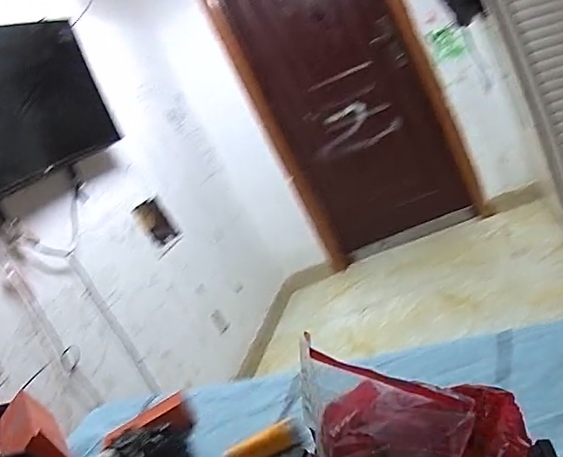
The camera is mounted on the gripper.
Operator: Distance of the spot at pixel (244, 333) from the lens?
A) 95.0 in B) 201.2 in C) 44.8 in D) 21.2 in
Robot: A
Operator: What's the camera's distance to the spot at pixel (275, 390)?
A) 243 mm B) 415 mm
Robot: B
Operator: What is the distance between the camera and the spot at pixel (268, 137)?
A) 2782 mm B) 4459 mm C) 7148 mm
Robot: A
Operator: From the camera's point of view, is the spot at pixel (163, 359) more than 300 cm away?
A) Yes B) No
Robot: B
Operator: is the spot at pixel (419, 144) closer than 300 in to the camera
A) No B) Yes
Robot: B
